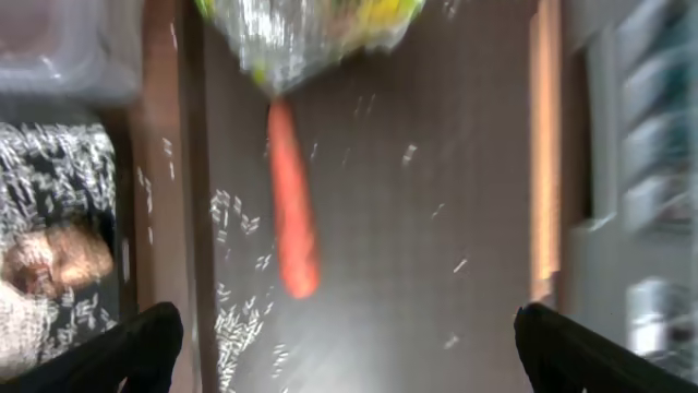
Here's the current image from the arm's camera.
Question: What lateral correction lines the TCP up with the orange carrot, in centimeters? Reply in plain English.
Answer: It comes to 4 centimetres to the left.

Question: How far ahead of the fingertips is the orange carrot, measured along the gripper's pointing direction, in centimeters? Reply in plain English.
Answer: The orange carrot is 14 centimetres ahead.

